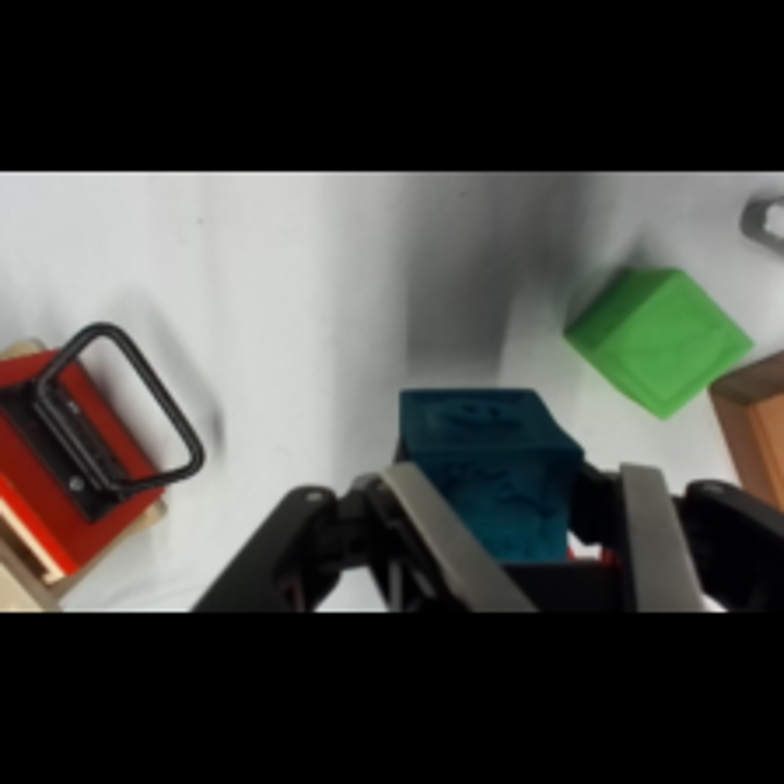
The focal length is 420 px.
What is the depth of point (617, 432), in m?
0.274
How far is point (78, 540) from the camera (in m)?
0.226
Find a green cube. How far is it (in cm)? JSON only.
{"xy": [656, 337], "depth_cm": 20.9}
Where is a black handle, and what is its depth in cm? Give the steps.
Position in the image: (43, 397)
Opposite edges: (64, 349), (167, 486)
Size in pixels = √((167 - 64)² + (486 - 349)²) = 171 px
Actual size ≈ 9.4 cm
Distance = focal length × actual size / size in pixels = 420 × 9.4 / 171 = 23.1 cm
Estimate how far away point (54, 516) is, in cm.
21.9
